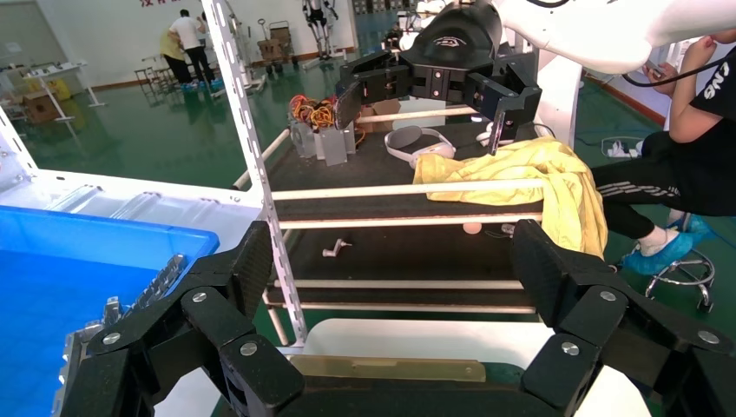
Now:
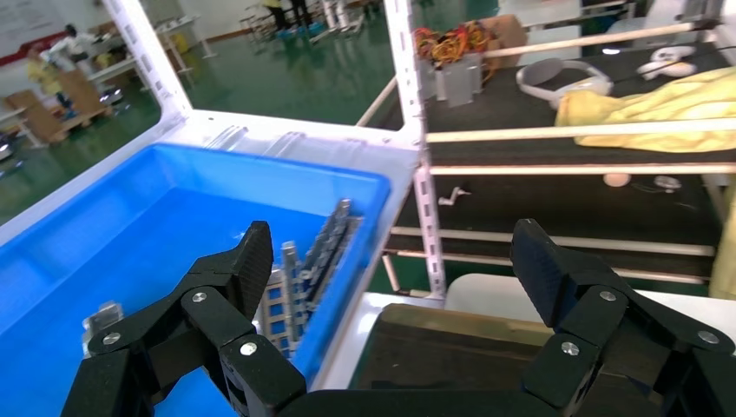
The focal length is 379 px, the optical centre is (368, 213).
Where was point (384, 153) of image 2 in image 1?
[235, 211]
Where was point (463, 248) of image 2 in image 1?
[342, 296]
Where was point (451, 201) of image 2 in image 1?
[334, 253]
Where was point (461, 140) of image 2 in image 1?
[331, 196]
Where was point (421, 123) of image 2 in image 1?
[263, 185]
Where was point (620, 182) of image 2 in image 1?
[475, 230]
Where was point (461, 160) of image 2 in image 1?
[330, 214]
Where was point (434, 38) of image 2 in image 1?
[311, 104]
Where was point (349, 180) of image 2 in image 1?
[181, 237]
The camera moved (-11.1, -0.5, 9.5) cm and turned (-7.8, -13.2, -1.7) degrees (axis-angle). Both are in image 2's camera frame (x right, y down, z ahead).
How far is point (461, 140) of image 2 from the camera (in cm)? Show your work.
Match in image 1: (331, 196)
Lens distortion: small
With the camera's turn undone = (331, 196) rotated by (7.8, 13.2, 1.7) degrees = (420, 143)
Disparity in x = 420 - 461 = -41 px
Pixels from centre = 420 - 368 = 52 px
Depth = (focal length · move right - pixels from centre · move ahead) / disparity = (379 · (-11.1) - 52 · 9.5) / (-41) = (-4206.9 - 494) / (-41) = -4700.9 / (-41) = 114.7 cm
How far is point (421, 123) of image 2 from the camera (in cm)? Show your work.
Match in image 1: (263, 185)
Lens distortion: small
With the camera's turn undone = (263, 185) rotated by (7.8, 13.2, 1.7) degrees = (353, 132)
Disparity in x = 353 - 421 = -68 px
Pixels from centre = 353 - 368 = -15 px
Depth = (focal length · move right - pixels from centre · move ahead) / disparity = (379 · (-11.1) - (-15) · 9.5) / (-68) = (-4206.9 - (-142.5)) / (-68) = -4064.4 / (-68) = 59.8 cm
